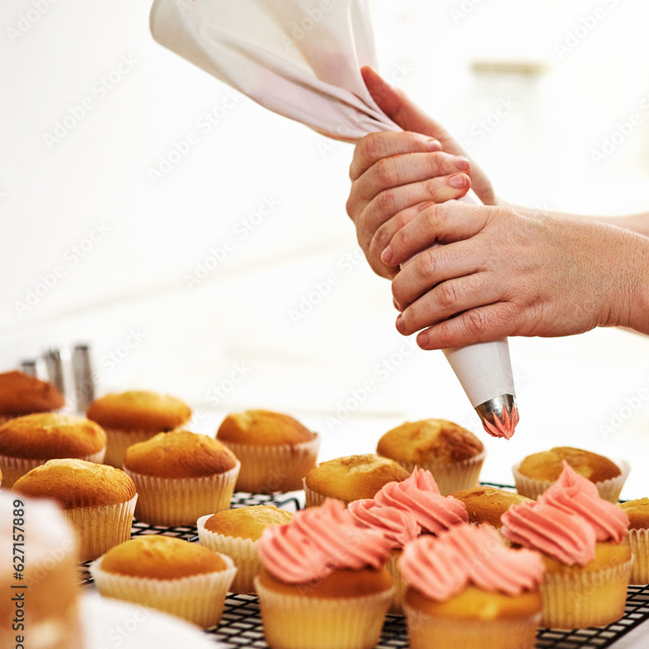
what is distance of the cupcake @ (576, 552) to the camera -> About 30.0in from the camera.
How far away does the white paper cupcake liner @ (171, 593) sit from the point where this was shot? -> 28.9in.
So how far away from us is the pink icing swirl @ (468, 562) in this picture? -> Looks like 28.3in.
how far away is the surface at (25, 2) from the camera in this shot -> Estimated at 43.8in.
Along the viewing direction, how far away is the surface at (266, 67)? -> Estimated at 33.4in.
